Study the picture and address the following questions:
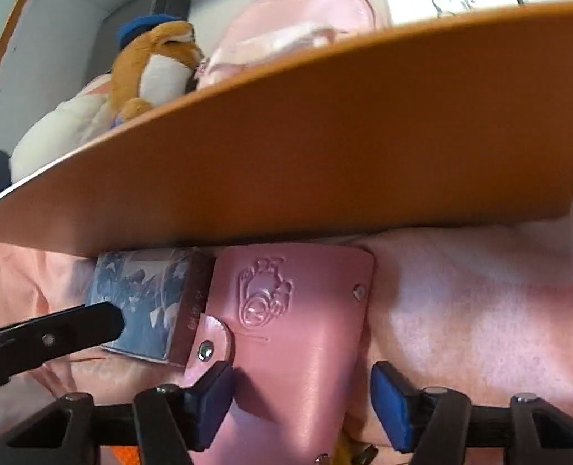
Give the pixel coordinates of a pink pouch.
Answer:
[299,25]

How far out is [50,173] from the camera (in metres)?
0.108

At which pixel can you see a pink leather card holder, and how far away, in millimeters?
(293, 358), 154 millimeters

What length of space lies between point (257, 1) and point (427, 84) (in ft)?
0.537

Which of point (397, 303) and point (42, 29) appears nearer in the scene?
point (397, 303)

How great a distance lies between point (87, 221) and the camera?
0.166 meters

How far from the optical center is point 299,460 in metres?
0.137

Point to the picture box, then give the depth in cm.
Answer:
(142, 302), 20.3 cm

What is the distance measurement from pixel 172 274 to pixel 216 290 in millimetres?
26

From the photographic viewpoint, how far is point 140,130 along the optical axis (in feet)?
0.277

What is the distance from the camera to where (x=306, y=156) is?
9.7 centimetres

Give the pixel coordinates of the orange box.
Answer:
[365, 131]

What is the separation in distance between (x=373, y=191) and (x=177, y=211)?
0.071 m

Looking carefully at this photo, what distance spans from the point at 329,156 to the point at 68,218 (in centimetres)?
11.9

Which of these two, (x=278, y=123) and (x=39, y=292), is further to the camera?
(x=39, y=292)

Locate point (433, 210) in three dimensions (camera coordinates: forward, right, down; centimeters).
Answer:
(13.2, 4.8, -0.8)

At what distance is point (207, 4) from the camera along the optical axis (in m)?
0.270

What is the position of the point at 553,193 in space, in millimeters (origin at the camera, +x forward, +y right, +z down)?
(106, 79, -14)

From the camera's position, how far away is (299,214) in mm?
145

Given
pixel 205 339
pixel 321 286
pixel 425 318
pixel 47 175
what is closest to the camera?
pixel 47 175

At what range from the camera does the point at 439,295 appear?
136 mm
